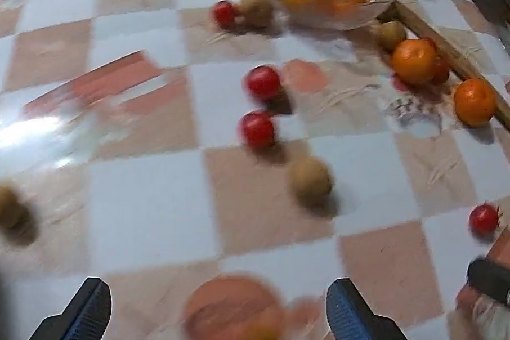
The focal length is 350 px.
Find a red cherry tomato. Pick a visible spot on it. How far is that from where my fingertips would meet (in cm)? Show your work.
Where the fingertips would meet: pixel (217, 280), depth ≈ 13.1 cm
Red cherry tomato: pixel (256, 127), depth ≈ 18.9 cm
Ahead = object depth - fingertip depth = 18.9 - 13.1 = 5.8 cm
Right of the fingertips ≈ 2.2 cm
Down from the fingertips ≈ -7.0 cm
Total distance = √(ahead² + right² + down²) = √(5.8² + 2.2² + (-7.0)²) = 9.4 cm
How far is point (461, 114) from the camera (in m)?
0.23
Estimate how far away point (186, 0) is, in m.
0.25
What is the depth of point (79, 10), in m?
0.24
